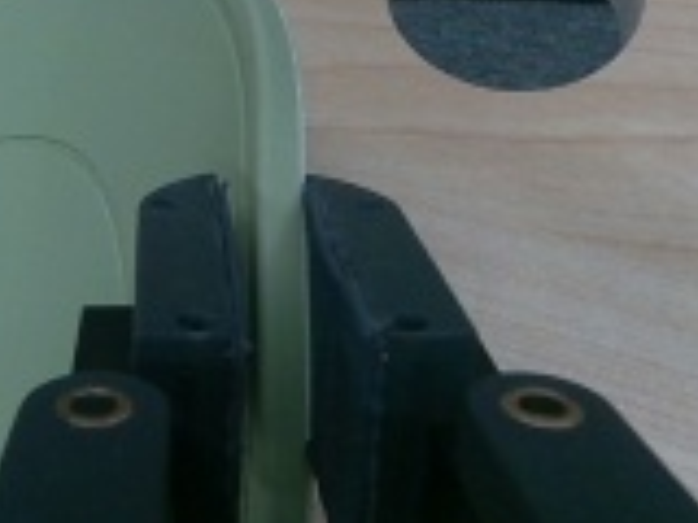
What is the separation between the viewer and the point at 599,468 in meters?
0.068

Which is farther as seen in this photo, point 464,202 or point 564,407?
point 464,202

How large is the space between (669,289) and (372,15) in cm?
7.6

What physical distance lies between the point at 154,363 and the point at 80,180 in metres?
0.101

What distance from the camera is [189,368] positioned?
0.076 m

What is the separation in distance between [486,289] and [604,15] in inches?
3.02

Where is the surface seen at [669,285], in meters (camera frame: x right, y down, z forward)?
(0.053, 0.004, 0.174)

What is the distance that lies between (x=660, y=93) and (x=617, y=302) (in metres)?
0.043

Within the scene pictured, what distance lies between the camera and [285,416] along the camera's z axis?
91 mm

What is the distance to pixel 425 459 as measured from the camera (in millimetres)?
79

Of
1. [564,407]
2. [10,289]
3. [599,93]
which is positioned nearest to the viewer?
[564,407]

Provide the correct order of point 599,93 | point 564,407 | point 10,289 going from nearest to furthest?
point 564,407, point 10,289, point 599,93

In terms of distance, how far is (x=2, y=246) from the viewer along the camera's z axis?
166mm

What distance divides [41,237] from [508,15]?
0.375ft

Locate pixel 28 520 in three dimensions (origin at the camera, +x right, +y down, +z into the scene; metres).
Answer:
(-0.020, 0.016, 0.058)

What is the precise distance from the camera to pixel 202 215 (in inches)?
3.99

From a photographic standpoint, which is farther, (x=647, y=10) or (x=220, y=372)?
(x=647, y=10)

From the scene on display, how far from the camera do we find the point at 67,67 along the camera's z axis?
0.177 meters

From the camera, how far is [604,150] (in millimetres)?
184

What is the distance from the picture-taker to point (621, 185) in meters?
0.181

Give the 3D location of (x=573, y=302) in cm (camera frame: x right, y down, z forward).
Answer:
(3.7, 0.7, 17.3)

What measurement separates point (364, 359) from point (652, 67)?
5.24 inches

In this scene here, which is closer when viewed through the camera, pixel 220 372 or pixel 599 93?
pixel 220 372
